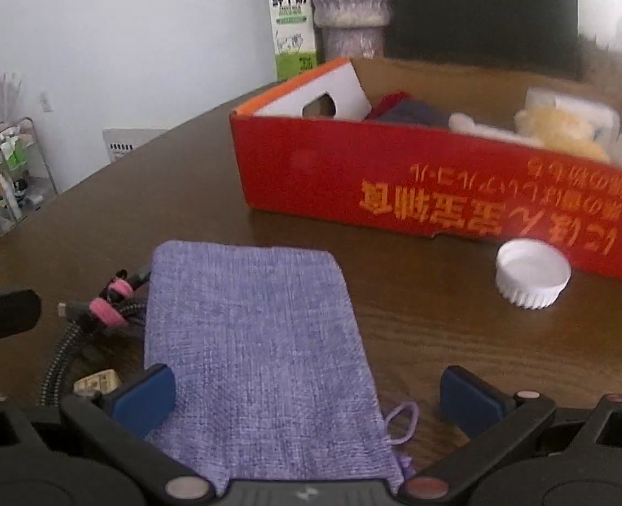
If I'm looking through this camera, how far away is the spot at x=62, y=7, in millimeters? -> The spot at x=62, y=7 sits about 938 mm away.
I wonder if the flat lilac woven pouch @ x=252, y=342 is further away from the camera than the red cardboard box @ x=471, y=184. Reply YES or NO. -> NO
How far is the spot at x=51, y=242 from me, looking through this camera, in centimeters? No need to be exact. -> About 29 cm from the camera.
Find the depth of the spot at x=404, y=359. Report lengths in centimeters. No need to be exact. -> About 17 cm from the camera.
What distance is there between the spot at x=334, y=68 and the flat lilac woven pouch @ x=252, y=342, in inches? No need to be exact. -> My estimate is 12 in.
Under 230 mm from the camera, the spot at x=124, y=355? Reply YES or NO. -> YES
